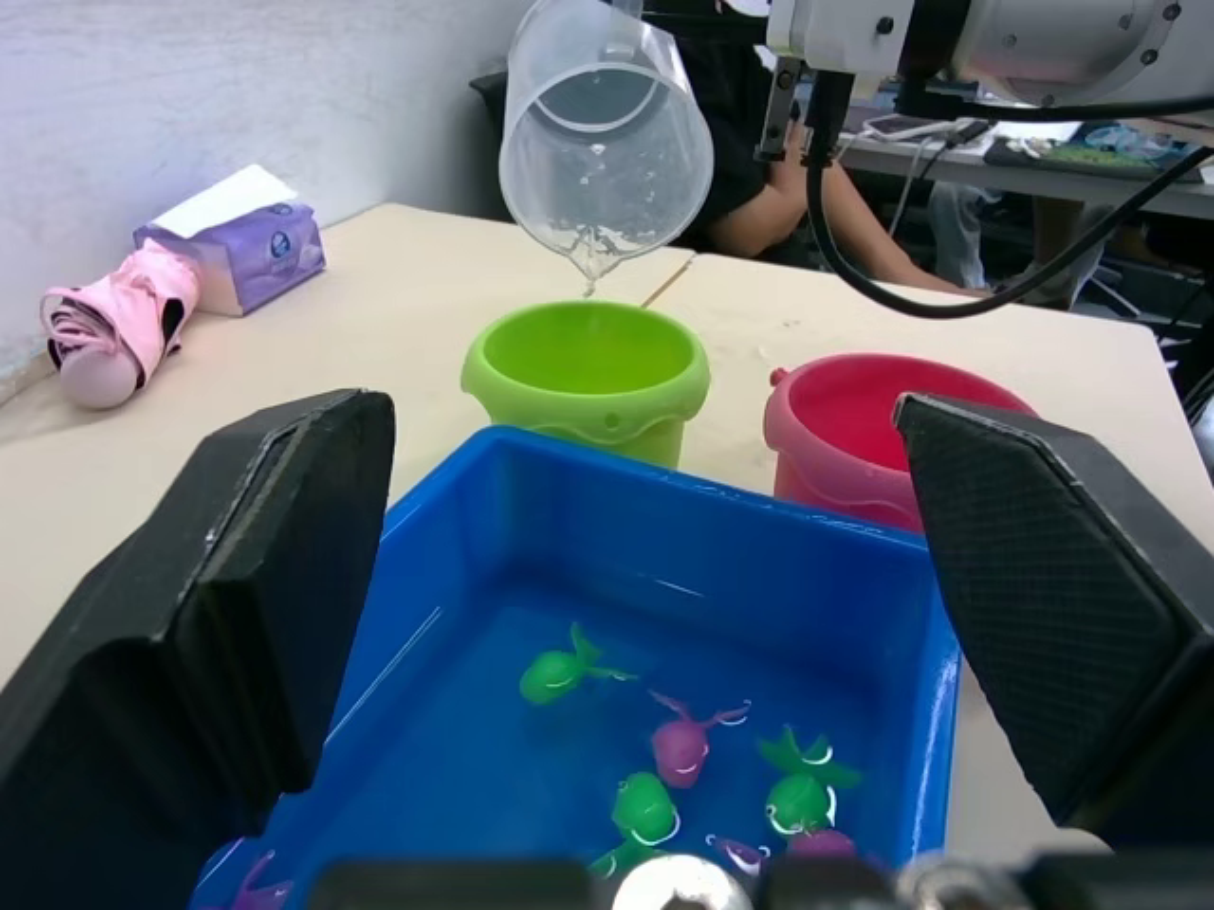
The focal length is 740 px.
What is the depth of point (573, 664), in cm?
28.4
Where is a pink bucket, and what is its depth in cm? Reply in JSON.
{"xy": [820, 454], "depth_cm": 27.8}
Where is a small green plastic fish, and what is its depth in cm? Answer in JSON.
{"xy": [647, 816], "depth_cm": 22.4}
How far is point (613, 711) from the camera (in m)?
0.27
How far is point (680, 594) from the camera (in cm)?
29.4
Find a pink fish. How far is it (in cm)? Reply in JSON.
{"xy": [680, 740], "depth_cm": 24.5}
